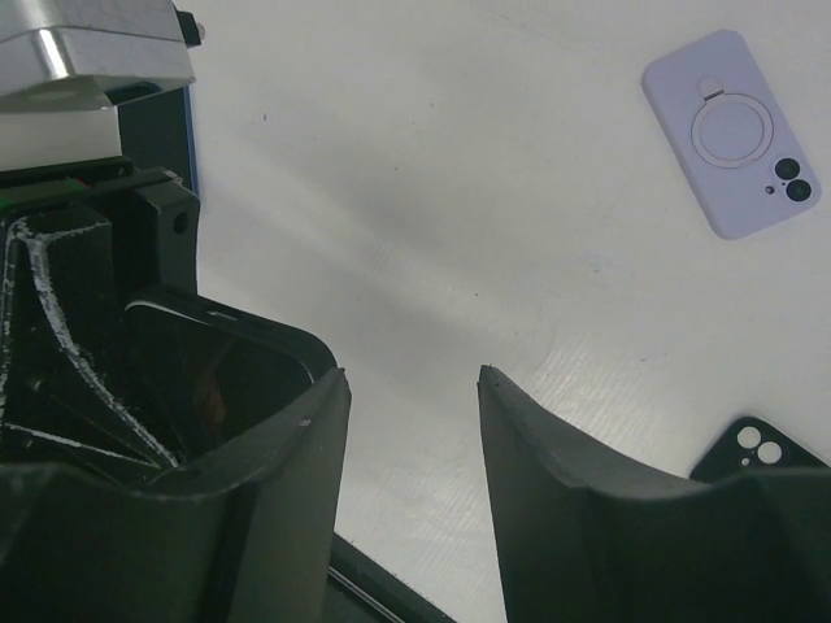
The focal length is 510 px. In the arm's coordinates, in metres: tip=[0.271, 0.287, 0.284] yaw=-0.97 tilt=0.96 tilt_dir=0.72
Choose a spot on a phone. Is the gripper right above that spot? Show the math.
Phone: pixel (745, 165)
Where the gripper would land: (473, 361)
Offset right in the picture: about 0.206 m
Offset up in the picture: about 0.145 m
Picture right, in the arm's axes = (cos(yaw), sin(yaw)) = (cos(-0.97), sin(-0.97)) = (0.565, -0.825)
Picture up, in the arm's axes = (-sin(yaw), cos(yaw)) = (0.825, 0.565)
Move = offset right * picture right + offset up * picture up = 0.206 * (0.565, -0.825) + 0.145 * (0.825, 0.565) = (0.236, -0.088) m
Goal = tip + move = (0.271, 0.287) + (0.236, -0.088) = (0.507, 0.199) m
Length of the move = sqrt(0.236^2 + (-0.088)^2) = 0.252 m
Lined up (within 0.02 m)? 0.252 >= 0.02, so no
